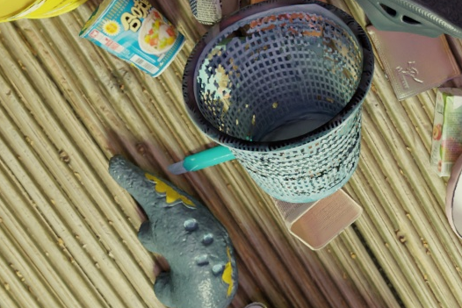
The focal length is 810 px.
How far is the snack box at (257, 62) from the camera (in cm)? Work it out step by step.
Endpoints: (196, 64), (340, 59)
Physical span ≈ 19.7 cm
Span in the image = √((340 − 196)² + (64 − 59)²) = 144 px
Depth = focal length × physical span ÷ span in the image = 810 × 19.7 ÷ 144 = 110.8 cm
